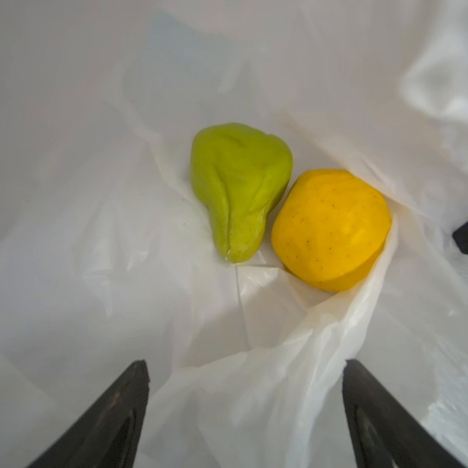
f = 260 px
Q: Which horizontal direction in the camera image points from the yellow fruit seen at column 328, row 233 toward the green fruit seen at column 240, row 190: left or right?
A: left
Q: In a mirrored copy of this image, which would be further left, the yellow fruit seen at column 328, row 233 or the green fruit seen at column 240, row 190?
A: the yellow fruit
